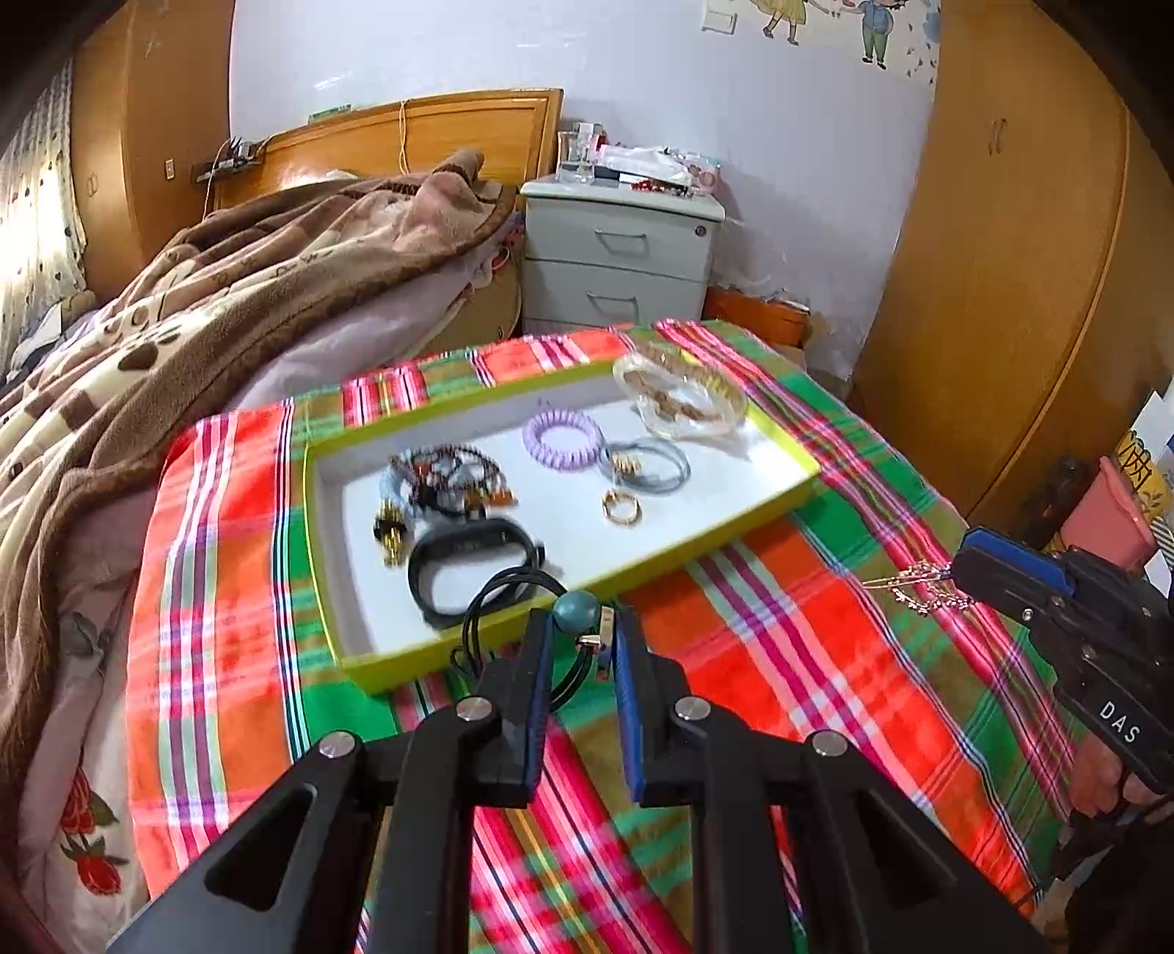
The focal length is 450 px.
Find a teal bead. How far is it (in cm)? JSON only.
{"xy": [577, 610], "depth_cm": 11.9}
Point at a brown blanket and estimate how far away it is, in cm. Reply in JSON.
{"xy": [238, 286], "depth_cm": 60.8}
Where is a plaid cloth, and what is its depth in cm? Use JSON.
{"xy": [772, 627], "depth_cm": 20.8}
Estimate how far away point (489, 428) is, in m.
0.289
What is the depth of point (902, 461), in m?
0.316
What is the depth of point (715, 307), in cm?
102.5
